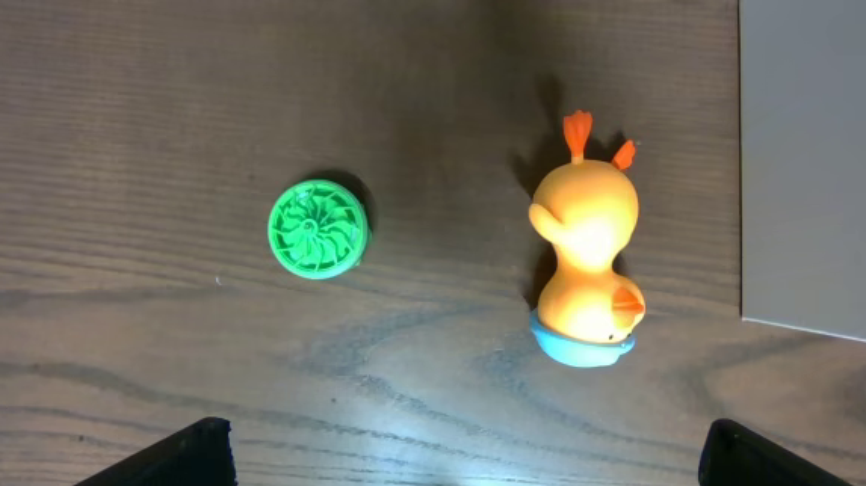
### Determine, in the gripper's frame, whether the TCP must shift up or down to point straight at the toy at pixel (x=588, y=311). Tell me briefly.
You'd move down.

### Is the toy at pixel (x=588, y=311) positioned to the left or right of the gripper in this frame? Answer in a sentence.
Relative to the end effector, the toy at pixel (x=588, y=311) falls on the right.

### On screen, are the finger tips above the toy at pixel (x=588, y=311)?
No.

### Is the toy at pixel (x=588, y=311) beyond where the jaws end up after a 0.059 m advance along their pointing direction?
Yes

